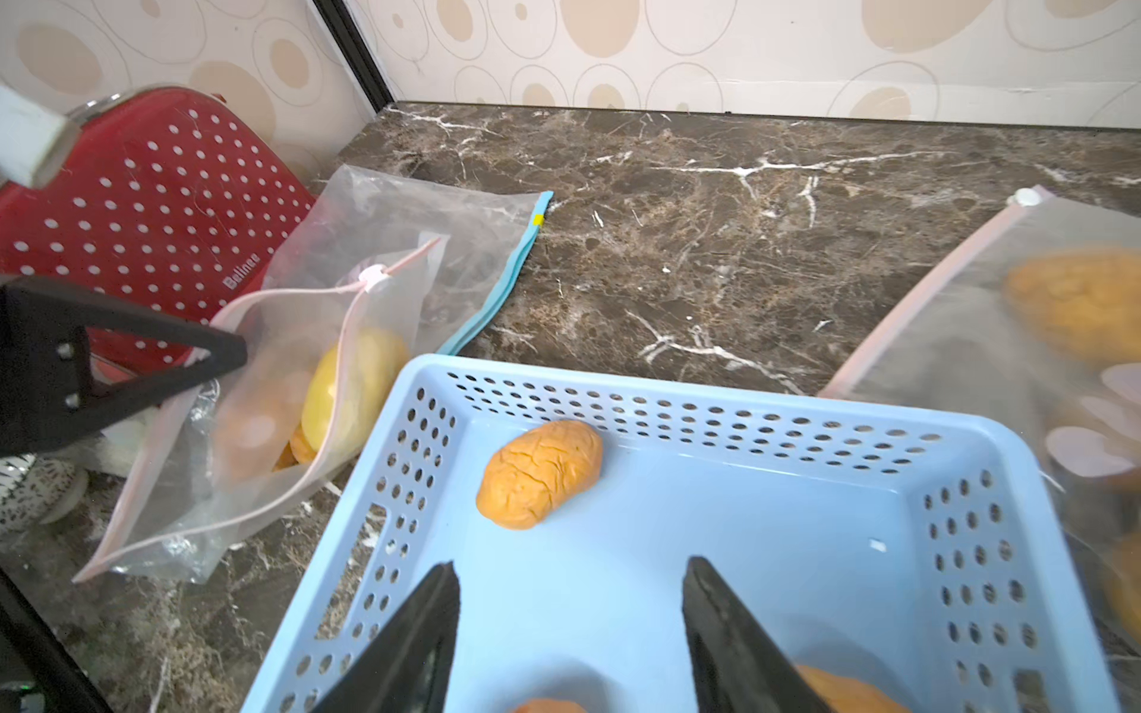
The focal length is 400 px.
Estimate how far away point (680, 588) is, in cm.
24.6
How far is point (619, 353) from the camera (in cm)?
34.5
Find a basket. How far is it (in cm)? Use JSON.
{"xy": [869, 518], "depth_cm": 24.3}
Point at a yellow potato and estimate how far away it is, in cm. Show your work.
Position in the image: (548, 464)
Endpoints: (481, 512), (596, 432)
Size in the image = sqrt((596 - 481)^2 + (512 - 432)^2) = 140 px
True size ≈ 8.7 cm
Distance = focal length * true size / size in the image = 400 * 8.7 / 140 = 24.9 cm
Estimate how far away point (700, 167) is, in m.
0.445
